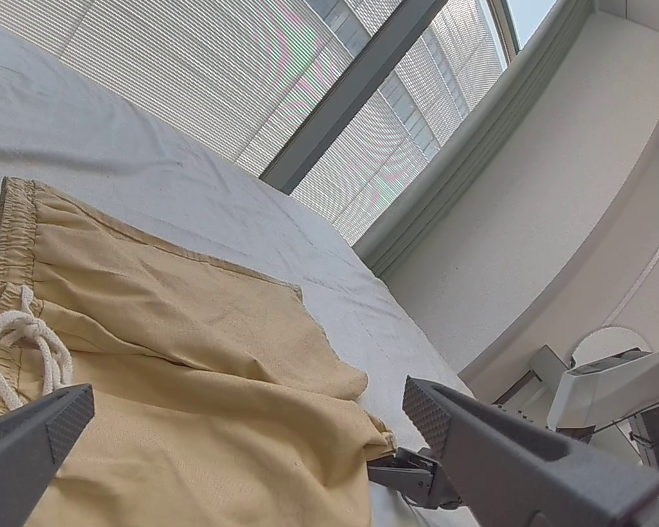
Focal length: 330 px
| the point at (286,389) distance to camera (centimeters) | 28 |
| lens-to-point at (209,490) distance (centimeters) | 20 |
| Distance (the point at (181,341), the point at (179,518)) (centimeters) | 12 |
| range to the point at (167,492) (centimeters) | 17 |
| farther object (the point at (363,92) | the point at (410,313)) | point at (410,313) |
